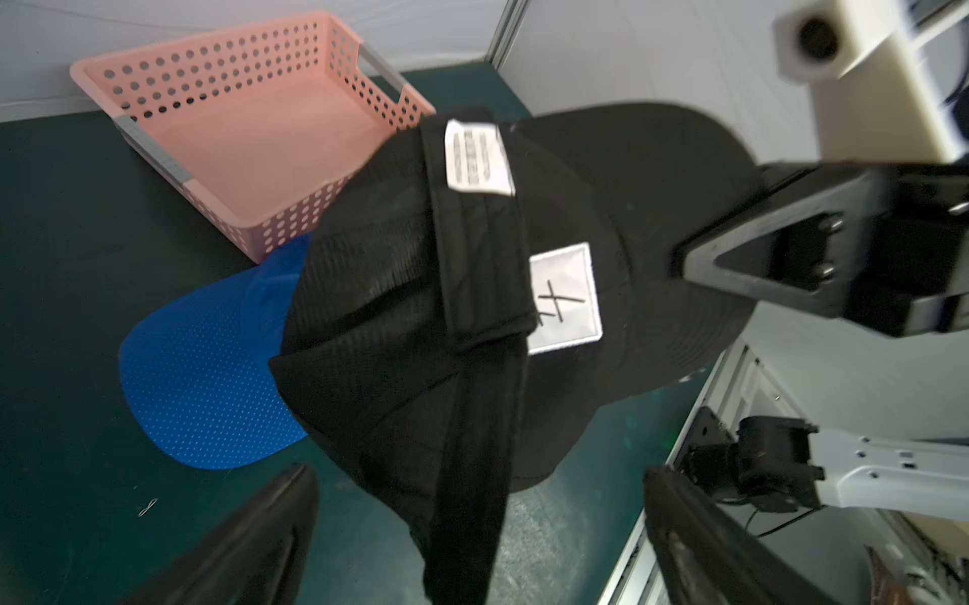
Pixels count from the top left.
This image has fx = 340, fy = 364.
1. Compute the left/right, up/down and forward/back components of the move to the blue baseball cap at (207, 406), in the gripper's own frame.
8.6 in left, 4.4 in down and 5.6 in forward.
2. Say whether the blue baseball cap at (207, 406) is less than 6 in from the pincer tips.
No.
